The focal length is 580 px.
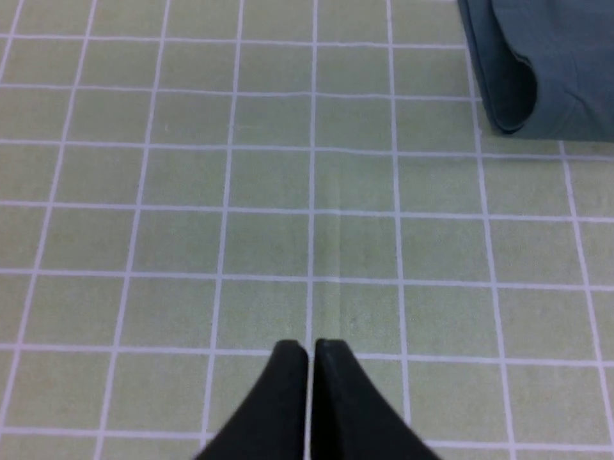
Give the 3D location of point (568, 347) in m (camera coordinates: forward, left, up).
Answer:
(0.288, -0.129, -0.058)

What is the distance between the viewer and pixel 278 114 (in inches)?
13.42

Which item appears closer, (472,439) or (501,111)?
(472,439)

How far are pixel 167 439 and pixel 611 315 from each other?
0.227m

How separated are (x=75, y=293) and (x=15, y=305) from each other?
0.030 metres

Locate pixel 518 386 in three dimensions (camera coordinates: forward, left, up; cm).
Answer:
(28.0, -10.2, -7.6)

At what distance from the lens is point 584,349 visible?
287mm

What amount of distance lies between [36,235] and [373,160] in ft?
0.619

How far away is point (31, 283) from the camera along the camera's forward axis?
297mm

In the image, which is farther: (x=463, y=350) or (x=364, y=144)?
(x=364, y=144)

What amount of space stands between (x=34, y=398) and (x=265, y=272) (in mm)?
126

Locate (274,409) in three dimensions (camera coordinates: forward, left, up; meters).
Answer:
(0.086, 0.005, -0.027)

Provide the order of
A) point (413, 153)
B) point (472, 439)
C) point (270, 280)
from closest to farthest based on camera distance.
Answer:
point (472, 439)
point (270, 280)
point (413, 153)

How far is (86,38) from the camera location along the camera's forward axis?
36.2 cm

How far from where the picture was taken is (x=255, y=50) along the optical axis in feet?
1.182

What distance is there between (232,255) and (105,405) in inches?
3.75

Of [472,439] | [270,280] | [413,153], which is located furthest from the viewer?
[413,153]

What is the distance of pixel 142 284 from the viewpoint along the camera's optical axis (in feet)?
0.977

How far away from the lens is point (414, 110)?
344 millimetres

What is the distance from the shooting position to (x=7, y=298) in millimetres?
294

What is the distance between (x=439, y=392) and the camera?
10.95 inches

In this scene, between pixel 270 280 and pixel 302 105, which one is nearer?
pixel 270 280
